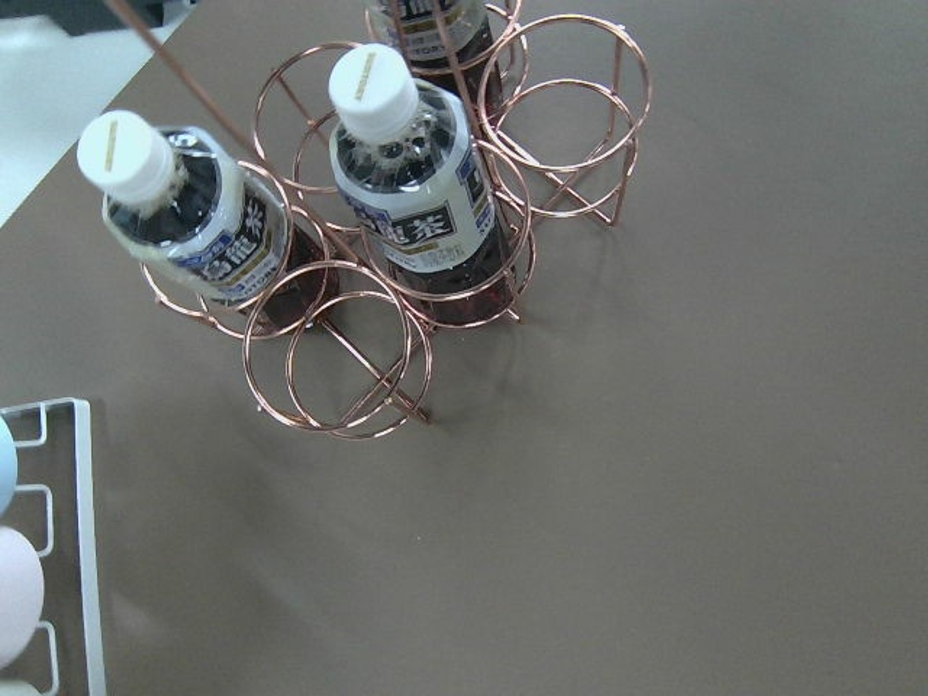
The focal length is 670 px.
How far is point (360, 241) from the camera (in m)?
0.456
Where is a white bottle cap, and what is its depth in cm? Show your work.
Position in the image: (371, 86)
Opposite edges: (338, 112), (411, 75)
Apparent size = √((411 - 338)² + (112 - 75)²) = 82 px
Real size ≈ 3.0 cm
Depth = focal length × real size / apparent size = 670 × 3.0 / 82 = 24.5 cm
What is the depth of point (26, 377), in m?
0.455
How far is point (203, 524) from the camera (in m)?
0.428
